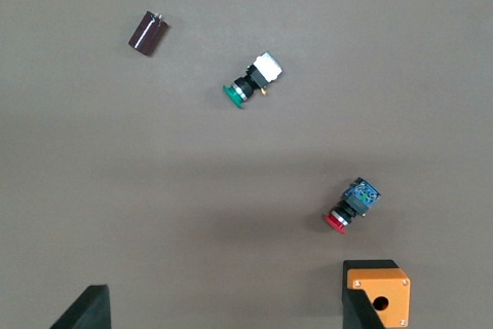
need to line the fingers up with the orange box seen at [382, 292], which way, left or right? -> right
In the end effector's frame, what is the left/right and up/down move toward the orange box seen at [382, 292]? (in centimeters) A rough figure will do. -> right by 18 cm, down by 17 cm
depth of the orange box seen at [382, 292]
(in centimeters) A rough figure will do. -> 53 cm
